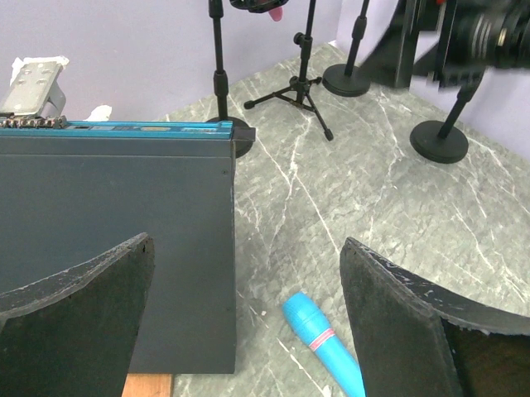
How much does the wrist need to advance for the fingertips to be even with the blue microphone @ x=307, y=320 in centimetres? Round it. 9
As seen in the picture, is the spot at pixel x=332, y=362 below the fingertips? yes
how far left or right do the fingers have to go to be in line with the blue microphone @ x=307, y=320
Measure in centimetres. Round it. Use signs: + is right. 6
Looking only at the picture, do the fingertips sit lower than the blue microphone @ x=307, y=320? no
